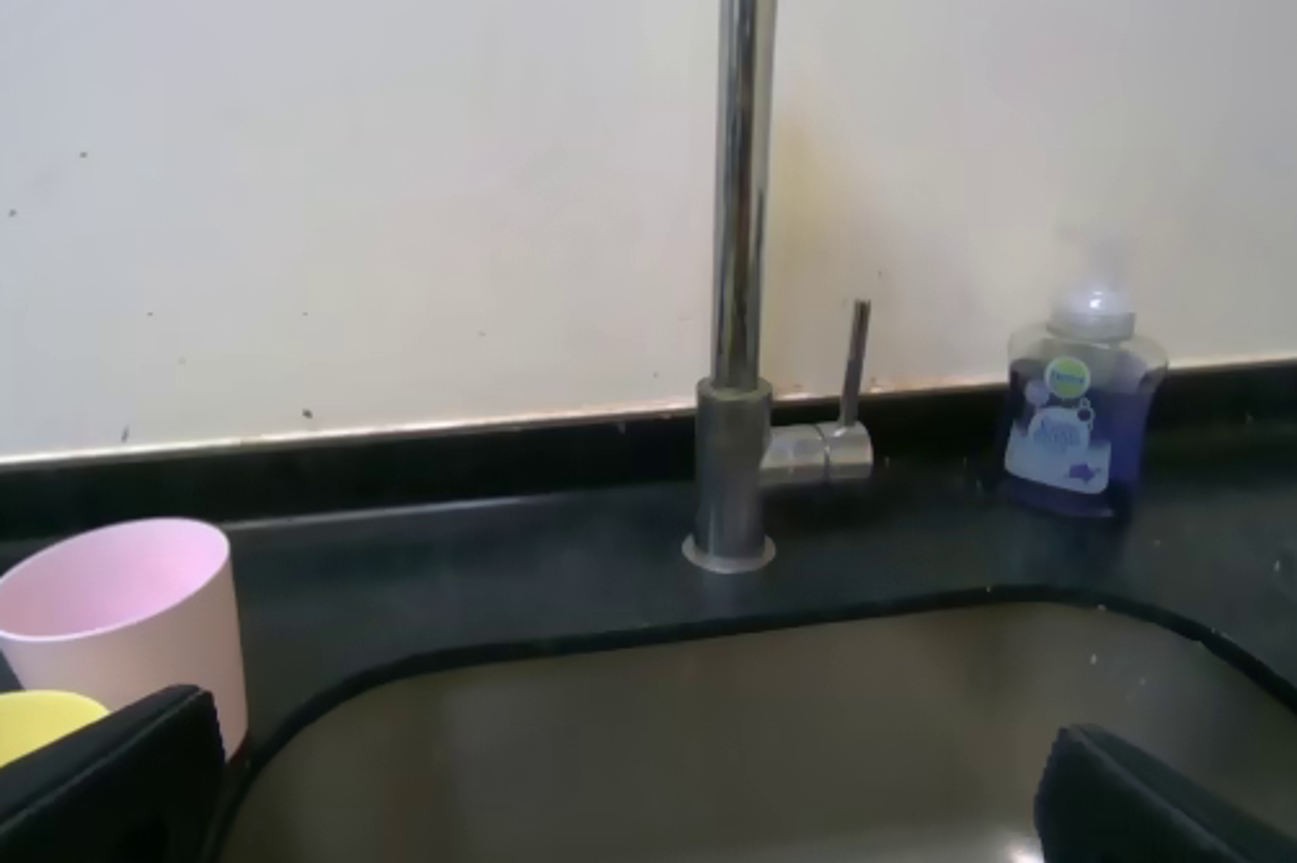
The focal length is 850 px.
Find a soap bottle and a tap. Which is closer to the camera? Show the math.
Soap bottle: at (1089, 370), depth ≈ 45.2 cm
Tap: at (755, 456), depth ≈ 40.6 cm
Compare the depths: 40.6 < 45.2
Closer to the camera: tap
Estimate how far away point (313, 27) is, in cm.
40.2
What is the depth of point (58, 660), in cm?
26.4
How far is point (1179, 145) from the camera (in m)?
0.501
